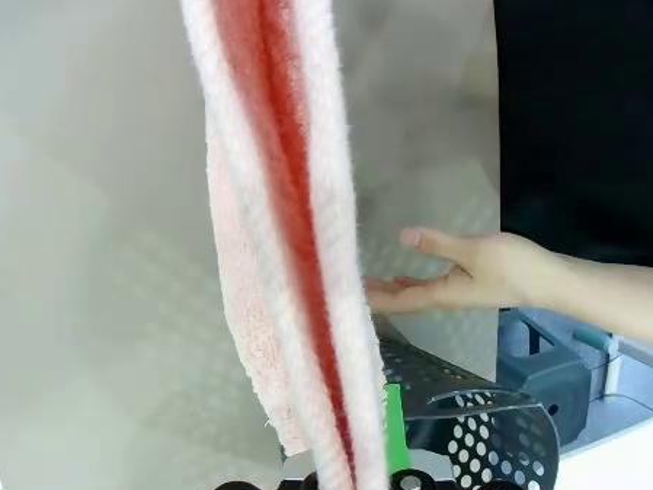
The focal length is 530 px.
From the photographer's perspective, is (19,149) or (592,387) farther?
(592,387)

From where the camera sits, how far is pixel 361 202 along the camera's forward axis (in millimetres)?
527

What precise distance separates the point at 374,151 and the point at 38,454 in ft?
1.56

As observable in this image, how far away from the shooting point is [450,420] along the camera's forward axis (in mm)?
566

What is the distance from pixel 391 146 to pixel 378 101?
48mm

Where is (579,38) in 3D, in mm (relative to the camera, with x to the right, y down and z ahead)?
(231, -196, 424)

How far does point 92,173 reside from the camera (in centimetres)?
45.0

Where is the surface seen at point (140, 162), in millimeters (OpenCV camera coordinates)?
(-171, -78, 461)

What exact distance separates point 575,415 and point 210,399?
1.16m

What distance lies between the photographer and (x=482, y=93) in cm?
54.5

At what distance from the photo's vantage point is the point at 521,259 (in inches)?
16.00

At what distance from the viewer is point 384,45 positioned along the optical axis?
1.662 feet

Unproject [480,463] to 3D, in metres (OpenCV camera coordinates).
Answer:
(0.164, 0.232, 0.511)

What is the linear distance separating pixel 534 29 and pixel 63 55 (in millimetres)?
459

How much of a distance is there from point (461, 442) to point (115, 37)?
0.55m

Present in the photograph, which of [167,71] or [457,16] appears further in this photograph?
[457,16]

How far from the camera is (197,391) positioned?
1.675 feet

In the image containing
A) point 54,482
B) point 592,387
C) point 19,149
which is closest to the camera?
point 19,149

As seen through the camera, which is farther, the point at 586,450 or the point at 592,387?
the point at 592,387

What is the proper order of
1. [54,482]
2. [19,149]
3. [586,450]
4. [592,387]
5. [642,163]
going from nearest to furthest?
[642,163] → [19,149] → [54,482] → [586,450] → [592,387]

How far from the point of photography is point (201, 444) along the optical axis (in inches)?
20.50

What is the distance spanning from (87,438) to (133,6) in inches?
16.94

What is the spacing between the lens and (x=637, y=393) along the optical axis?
1921 millimetres
